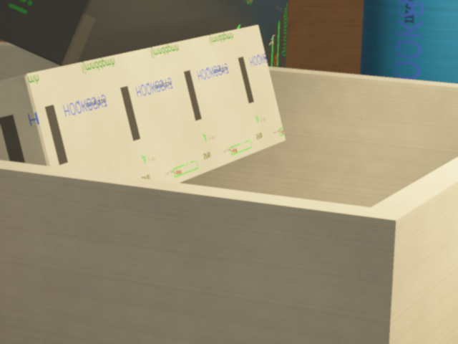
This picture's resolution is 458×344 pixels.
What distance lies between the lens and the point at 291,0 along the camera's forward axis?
4501 mm

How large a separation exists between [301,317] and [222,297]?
2.8 centimetres

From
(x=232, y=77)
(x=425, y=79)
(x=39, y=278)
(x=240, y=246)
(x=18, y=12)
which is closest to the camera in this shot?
(x=240, y=246)

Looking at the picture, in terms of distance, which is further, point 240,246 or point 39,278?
point 39,278

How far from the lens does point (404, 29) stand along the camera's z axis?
0.855 metres

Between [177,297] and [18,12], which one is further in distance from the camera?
[18,12]

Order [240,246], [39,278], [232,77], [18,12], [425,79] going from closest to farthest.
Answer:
[240,246]
[39,278]
[18,12]
[232,77]
[425,79]

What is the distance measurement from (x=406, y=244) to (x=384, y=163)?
29.4 centimetres

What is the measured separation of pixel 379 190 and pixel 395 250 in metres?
0.307

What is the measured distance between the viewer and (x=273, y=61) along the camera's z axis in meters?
0.892

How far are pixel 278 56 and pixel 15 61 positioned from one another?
0.155 meters

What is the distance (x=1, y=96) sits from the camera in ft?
1.790

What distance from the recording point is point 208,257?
49.0 cm

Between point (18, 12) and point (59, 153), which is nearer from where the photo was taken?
point (59, 153)

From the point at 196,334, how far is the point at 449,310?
9.4 centimetres

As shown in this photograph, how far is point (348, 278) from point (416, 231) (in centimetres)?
2.9

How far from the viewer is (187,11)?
2.189 feet

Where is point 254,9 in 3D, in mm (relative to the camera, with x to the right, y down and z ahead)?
(12, -78, 733)

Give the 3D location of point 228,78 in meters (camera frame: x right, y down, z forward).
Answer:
(0.000, -0.042, 0.687)

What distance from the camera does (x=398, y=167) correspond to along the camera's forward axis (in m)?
0.764

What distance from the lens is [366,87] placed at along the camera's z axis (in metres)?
0.763

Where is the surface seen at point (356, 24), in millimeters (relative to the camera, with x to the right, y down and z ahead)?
(392, -451, 4671)

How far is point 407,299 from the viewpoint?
482 millimetres
